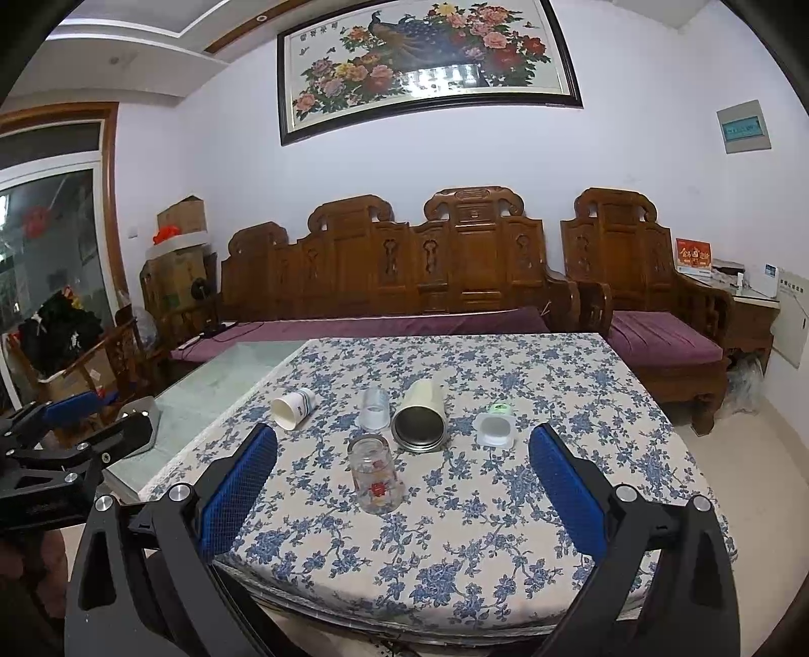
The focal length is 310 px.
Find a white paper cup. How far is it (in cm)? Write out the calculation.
Pixel: (292, 408)
Edges: (283, 394), (305, 419)
Size in pixels = √((305 - 283)² + (419 - 394)²) = 33 px
True size ≈ 6.6 cm
Depth = focal length · true size / size in pixels = 310 · 6.6 / 33 = 62.0 cm
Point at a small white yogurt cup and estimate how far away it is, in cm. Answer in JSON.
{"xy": [496, 427], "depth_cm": 48.2}
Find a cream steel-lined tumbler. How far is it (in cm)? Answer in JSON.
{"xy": [420, 416], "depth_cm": 51.4}
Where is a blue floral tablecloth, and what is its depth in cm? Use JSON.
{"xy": [455, 556], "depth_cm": 30.7}
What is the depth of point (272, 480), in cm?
45.1
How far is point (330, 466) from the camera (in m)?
0.486
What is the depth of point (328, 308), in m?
1.778
